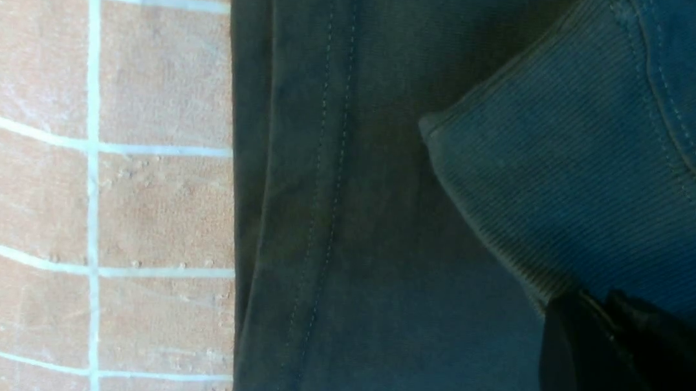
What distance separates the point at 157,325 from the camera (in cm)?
19.0

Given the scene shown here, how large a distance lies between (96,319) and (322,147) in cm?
9.3

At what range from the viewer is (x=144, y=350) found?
19.4 cm

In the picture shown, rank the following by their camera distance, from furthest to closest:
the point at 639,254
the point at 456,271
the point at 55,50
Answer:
the point at 456,271
the point at 55,50
the point at 639,254

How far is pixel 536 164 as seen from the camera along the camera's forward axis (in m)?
0.13

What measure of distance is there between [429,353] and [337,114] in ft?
0.28

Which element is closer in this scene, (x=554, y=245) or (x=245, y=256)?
(x=554, y=245)

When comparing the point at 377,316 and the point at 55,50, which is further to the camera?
the point at 377,316

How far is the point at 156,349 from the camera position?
0.635 ft

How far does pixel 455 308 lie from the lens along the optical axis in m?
0.18

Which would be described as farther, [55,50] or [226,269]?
[226,269]

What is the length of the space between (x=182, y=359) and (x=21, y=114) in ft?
0.29

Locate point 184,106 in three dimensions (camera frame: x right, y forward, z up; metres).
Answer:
(-0.044, 0.160, 0.024)

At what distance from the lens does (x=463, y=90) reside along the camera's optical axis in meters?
0.15

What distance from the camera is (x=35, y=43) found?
0.500 ft

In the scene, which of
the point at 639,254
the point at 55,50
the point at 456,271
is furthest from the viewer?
the point at 456,271

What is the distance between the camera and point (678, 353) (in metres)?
0.09

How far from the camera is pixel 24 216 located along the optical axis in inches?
6.81

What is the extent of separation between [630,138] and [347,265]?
87mm

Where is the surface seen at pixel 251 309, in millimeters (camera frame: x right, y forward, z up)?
(-30, 185, -36)

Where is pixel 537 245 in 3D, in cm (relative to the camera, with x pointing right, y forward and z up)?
(4.5, 13.5, -1.2)

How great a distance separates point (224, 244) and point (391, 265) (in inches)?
2.00
